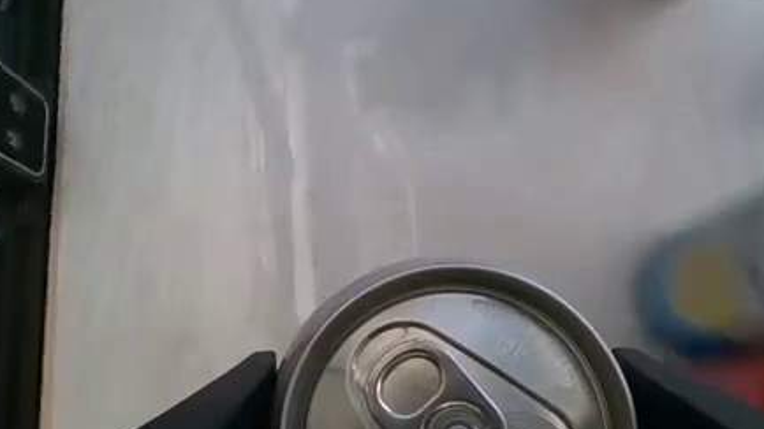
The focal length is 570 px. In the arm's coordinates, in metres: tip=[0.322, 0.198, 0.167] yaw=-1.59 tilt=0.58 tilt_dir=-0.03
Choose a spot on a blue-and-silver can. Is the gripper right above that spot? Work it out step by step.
Blue-and-silver can: pixel (456, 428)
Where the gripper would land: (444, 376)
Gap right in the picture ≈ 0.000 m
Gap up in the picture ≈ -0.009 m
Picture right, in the arm's axes = (cos(yaw), sin(yaw)) = (cos(-1.59), sin(-1.59)) = (-0.019, -1.000)
Picture up, in the arm's axes = (-sin(yaw), cos(yaw)) = (1.000, -0.019)
Move = gap right * picture right + gap up * picture up = 0.000 * (-0.019, -1.000) + (-0.009) * (1.000, -0.019) = (-0.009, 0.000) m
Target = tip + move = (0.322, 0.198) + (-0.009, 0.000) = (0.313, 0.198) m
Length of the move = sqrt((-0.009)^2 + 0.000^2) = 0.009 m
Lined up (within 0.02 m)? 0.009 < 0.02, so yes
